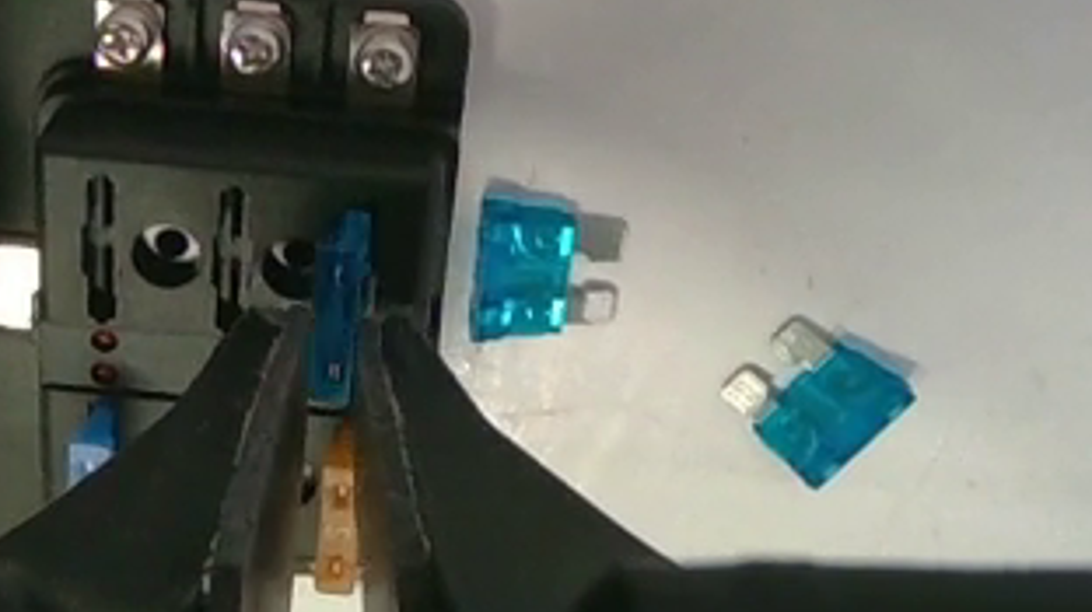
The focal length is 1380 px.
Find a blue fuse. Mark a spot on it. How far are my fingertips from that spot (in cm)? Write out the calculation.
Where the fingertips would meet: pixel (300, 340), depth ≈ 14.9 cm
Blue fuse: pixel (838, 407), depth ≈ 17.8 cm
Forward = object depth - fingertip depth = 17.8 - 14.9 = 2.9 cm
Right of the fingertips ≈ 6.9 cm
Down from the fingertips ≈ 1.2 cm
Total distance = sqrt(forward^2 + right^2 + down^2) = sqrt(2.9^2 + 6.9^2 + 1.2^2) = 7.6 cm
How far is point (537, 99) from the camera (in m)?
0.165
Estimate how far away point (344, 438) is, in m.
0.156
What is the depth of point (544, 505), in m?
0.090
